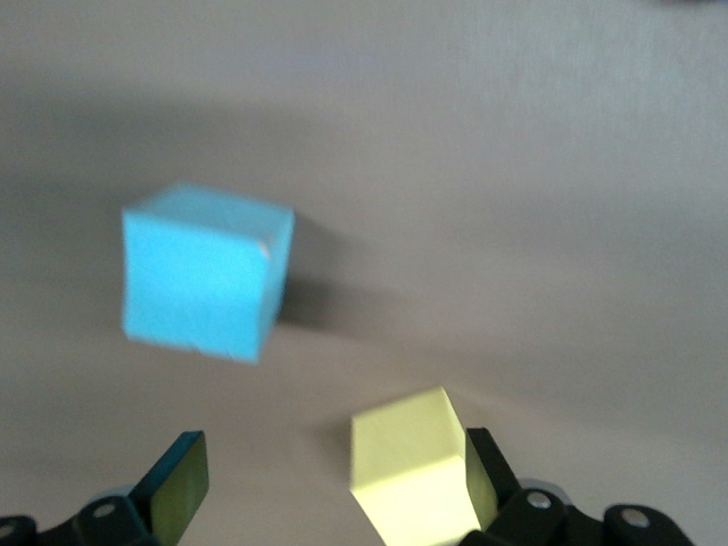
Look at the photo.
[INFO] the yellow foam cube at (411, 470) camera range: 23.8 centimeters
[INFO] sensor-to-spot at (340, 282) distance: 25.3 centimeters
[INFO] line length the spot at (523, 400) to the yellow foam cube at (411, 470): 9.3 centimeters
